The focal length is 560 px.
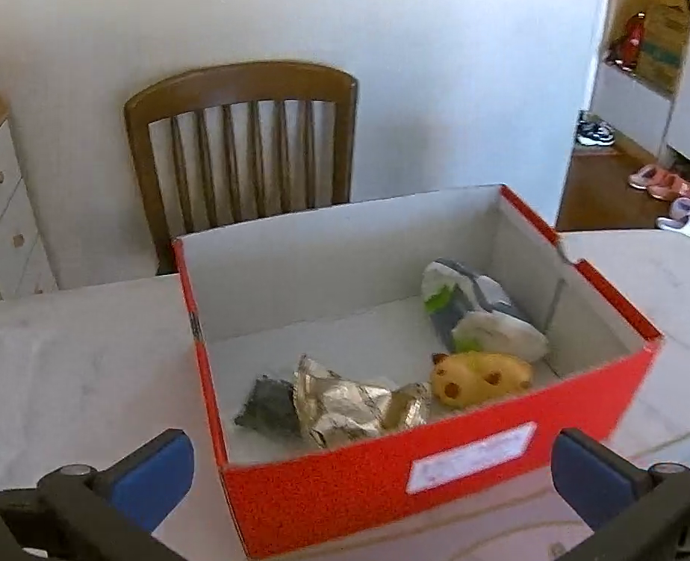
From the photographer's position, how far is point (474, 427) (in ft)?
0.93

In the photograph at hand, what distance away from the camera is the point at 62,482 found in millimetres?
86

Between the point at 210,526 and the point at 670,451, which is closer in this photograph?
the point at 210,526

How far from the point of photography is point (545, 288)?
432 millimetres

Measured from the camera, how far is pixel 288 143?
113.7 centimetres

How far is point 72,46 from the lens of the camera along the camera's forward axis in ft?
2.97

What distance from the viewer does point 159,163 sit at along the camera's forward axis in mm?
1066

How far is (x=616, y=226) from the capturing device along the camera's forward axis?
2.09 m

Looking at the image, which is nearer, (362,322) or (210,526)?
(210,526)

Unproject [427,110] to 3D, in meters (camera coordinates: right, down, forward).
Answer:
(0.177, -0.374, 1.177)

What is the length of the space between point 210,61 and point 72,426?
81.7 centimetres

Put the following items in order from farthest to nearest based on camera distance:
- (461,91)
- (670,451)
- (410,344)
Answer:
(461,91) → (410,344) → (670,451)

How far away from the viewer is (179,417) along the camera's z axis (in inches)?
15.79

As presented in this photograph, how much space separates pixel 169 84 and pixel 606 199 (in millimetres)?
1969

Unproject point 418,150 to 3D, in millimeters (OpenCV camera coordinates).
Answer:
(164, -294, 1235)

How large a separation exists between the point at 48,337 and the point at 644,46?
9.352ft

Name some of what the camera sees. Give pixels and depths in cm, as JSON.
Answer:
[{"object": "yellow toy", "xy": [481, 375], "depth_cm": 37.7}, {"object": "crumpled foil wrapper", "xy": [354, 408], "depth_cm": 35.5}, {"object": "grey-white pouch", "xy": [481, 308], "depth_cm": 40.4}, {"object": "dark packet", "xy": [268, 405], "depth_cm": 38.9}]

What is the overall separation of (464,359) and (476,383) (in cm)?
2.1
